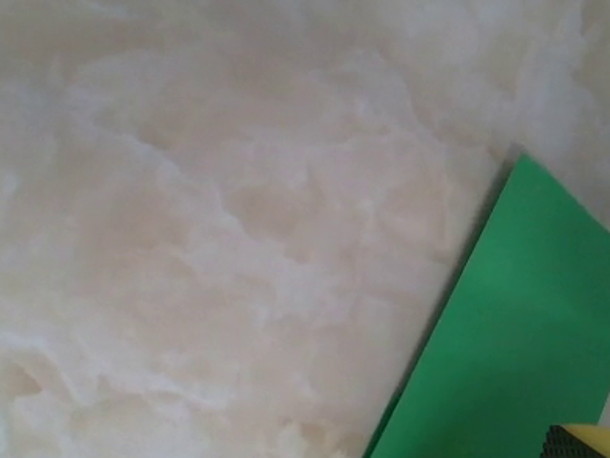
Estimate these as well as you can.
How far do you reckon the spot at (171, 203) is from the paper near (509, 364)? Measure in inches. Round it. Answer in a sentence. The spot at (171, 203) and the paper near (509, 364) are 6 in apart.
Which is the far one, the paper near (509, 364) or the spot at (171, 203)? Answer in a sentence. Comparing the spot at (171, 203) and the paper near (509, 364), the more distant object is the paper near (509, 364).
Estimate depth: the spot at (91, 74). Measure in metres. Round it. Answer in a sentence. From the lens, the spot at (91, 74) is about 0.17 m away.
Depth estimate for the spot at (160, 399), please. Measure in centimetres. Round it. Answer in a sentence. From where the picture was taken, the spot at (160, 399) is about 18 cm away.
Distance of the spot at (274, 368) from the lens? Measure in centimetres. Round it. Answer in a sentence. The camera sees the spot at (274, 368) at a depth of 20 cm.
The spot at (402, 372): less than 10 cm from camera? No.
